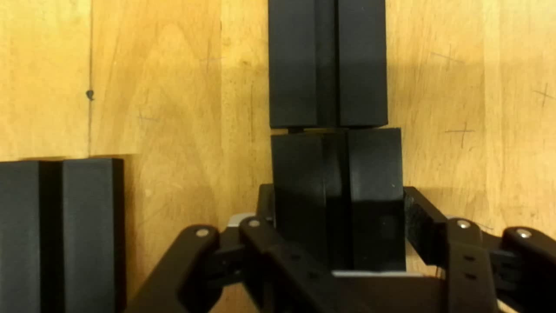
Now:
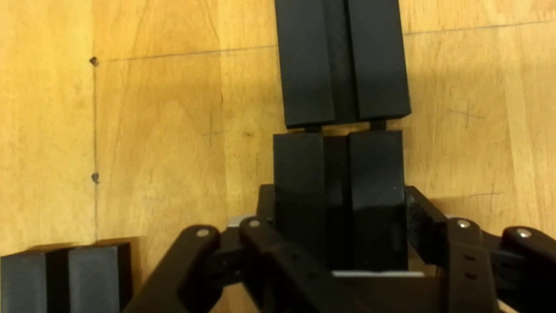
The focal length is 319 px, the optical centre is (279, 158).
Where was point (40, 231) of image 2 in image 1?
[31, 144]
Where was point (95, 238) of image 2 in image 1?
[88, 153]
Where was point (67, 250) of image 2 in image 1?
[61, 162]
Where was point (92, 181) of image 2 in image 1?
[86, 98]
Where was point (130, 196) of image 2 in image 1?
[124, 115]
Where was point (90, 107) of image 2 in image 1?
[86, 23]
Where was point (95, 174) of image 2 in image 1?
[90, 90]
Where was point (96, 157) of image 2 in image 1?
[91, 74]
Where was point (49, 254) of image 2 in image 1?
[42, 164]
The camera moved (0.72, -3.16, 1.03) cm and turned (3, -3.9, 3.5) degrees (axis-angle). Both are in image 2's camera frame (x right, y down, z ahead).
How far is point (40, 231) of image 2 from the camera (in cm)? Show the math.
Same point in image 1: (31, 144)
Lens distortion: small
Corrected for the turn = (31, 144) rotated by (-3, 3.9, -3.5) degrees = (64, 175)
Disparity in y = 175 - 231 = -56 px
Pixels from centre = 175 - 158 = 17 px
Depth = (focal length * move down - pixels from centre * move ahead) / disparity = (319 * (-3.16) - 17 * 1.03) / (-56) = (-1008.04 - 17.51) / (-56) = -1025.55 / (-56) = 18.3 cm
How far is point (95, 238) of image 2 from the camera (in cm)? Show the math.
Same point in image 1: (88, 153)
Lens distortion: small
Corrected for the turn = (88, 153) rotated by (-3, 3.9, -3.5) degrees = (117, 180)
Disparity in y = 180 - 238 = -58 px
Pixels from centre = 180 - 158 = 22 px
Depth = (focal length * move down - pixels from centre * move ahead) / disparity = (319 * (-3.16) - 22 * 1.03) / (-58) = (-1008.04 - 22.66) / (-58) = -1030.7 / (-58) = 17.8 cm
